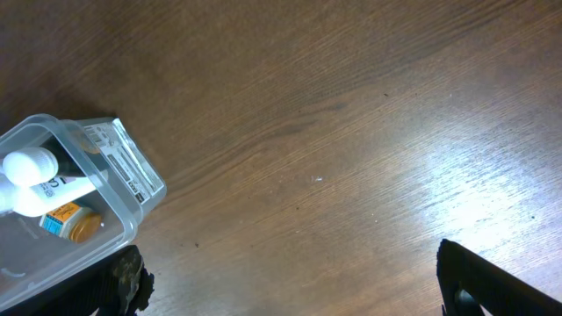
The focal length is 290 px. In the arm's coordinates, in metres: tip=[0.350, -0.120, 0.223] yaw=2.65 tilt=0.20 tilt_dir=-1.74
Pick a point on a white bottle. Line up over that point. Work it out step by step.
White bottle: pixel (32, 201)
Where the gripper would land: (292, 138)
Error right in the image ≈ -0.227 m
Error up in the image ≈ -0.043 m
Image right, in the arm's axes = (cos(yaw), sin(yaw)) = (cos(2.65), sin(2.65)) = (-0.882, 0.472)
Image up, in the arm's axes = (-sin(yaw), cos(yaw)) = (-0.472, -0.882)
Move = error right × image right + error up × image up = -0.227 × (-0.882, 0.472) + (-0.043) × (-0.472, -0.882) = (0.221, -0.069) m
Target = tip + move = (0.350, -0.120) + (0.221, -0.069) = (0.571, -0.189) m
Distance to move = √(0.221² + (-0.069)²) = 0.232 m
Lined up already (within 0.02 m)? 0.232 ≥ 0.02, so no
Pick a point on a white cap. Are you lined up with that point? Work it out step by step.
White cap: pixel (30, 165)
Where the gripper would land: (292, 138)
Error right in the image ≈ -0.205 m
Error up in the image ≈ -0.005 m
Image right, in the arm's axes = (cos(yaw), sin(yaw)) = (cos(2.65), sin(2.65)) = (-0.882, 0.472)
Image up, in the arm's axes = (-sin(yaw), cos(yaw)) = (-0.472, -0.882)
Move = error right × image right + error up × image up = -0.205 × (-0.882, 0.472) + (-0.005) × (-0.472, -0.882) = (0.183, -0.092) m
Target = tip + move = (0.350, -0.120) + (0.183, -0.092) = (0.533, -0.212) m
Distance to move = √(0.183² + (-0.092)²) = 0.205 m
Lined up (within 0.02 m)? 0.205 ≥ 0.02, so no
